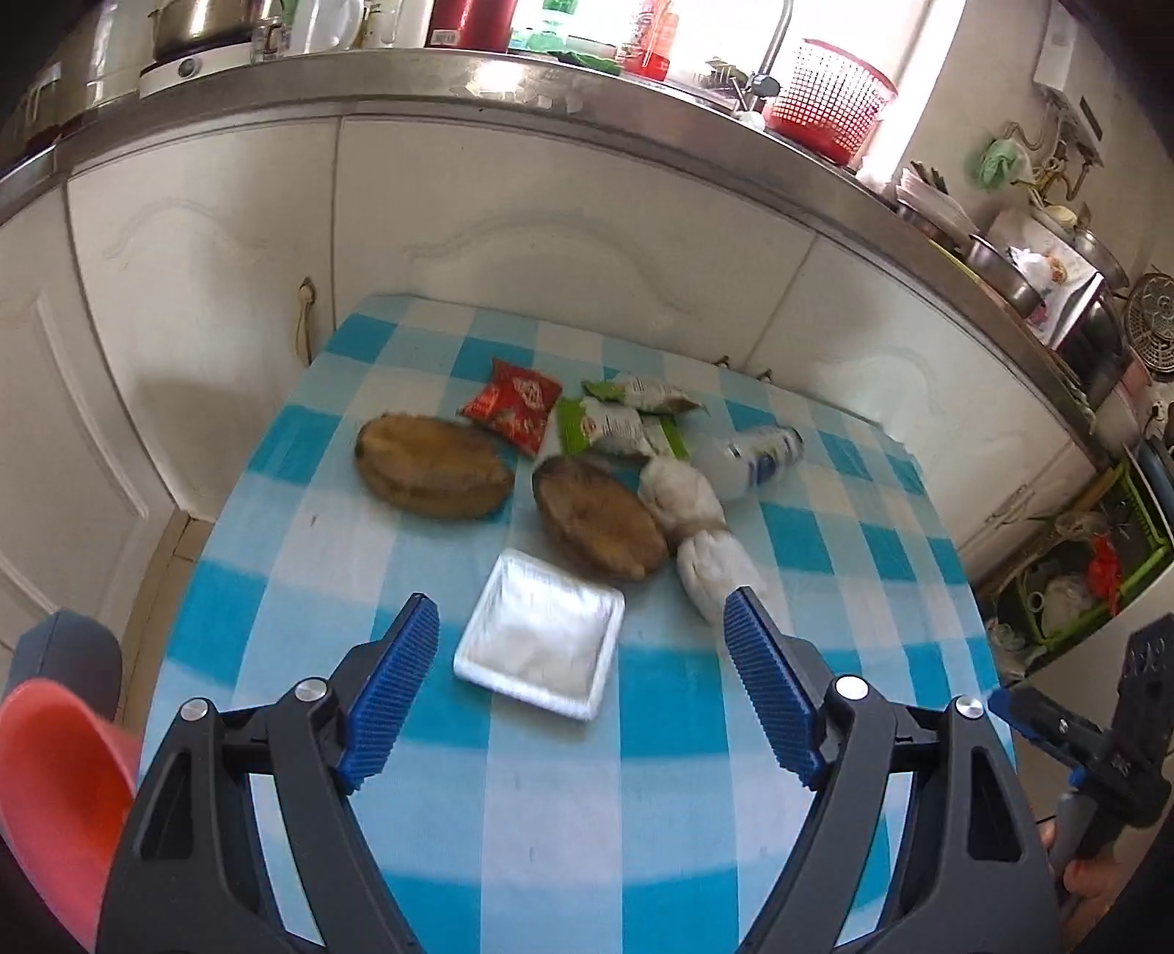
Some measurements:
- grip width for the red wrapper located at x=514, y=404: 4.5 cm
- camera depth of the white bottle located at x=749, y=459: 26.1 cm
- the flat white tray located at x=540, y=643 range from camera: 18.6 cm
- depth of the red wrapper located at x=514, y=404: 26.8 cm
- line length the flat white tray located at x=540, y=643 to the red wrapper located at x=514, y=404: 14.4 cm
